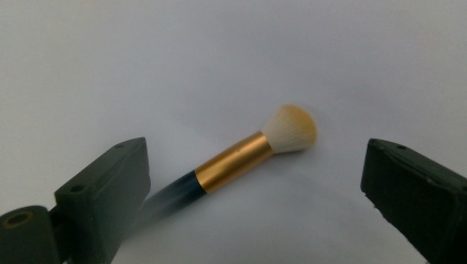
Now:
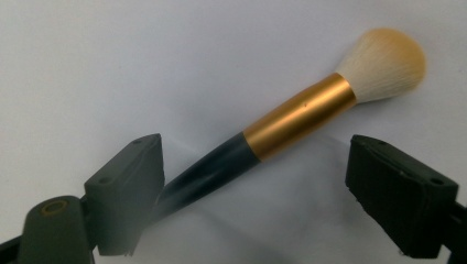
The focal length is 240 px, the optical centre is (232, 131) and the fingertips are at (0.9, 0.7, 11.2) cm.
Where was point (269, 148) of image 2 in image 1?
[213, 182]
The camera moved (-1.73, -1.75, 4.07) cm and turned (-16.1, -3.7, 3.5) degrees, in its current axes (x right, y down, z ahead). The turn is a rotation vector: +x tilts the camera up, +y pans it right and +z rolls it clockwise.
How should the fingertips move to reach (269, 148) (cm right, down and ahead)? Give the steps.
Match in image 1: (213, 182)
Lens distortion: small
Without the rotation = (213, 182) rotated by (16.1, 3.7, -3.5) degrees = (230, 114)
Parallax in x = 230 - 269 = -39 px
Pixels from centre = 230 - 232 = -2 px
Depth = (focal length * move right - pixels from centre * move ahead) / parallax = (240 * (-1.73) - (-2) * 4.07) / (-39) = (-415.2 - (-8.14)) / (-39) = -407.06 / (-39) = 10.4 cm
Right of the camera = (x - centre x) * depth / focal length = (269 - 232) * 10.4 / 240 = 1.6 cm
Down from the camera = (y - centre y) * depth / focal length = (148 - 131) * 10.4 / 240 = 0.7 cm
Offset = (right, down, depth) - fingertips = (1.6, 0.7, 10.4) - (0.9, 0.7, 11.2) = (0.7, 0.0, -0.8) cm
Would the fingertips close on that exact spot? yes
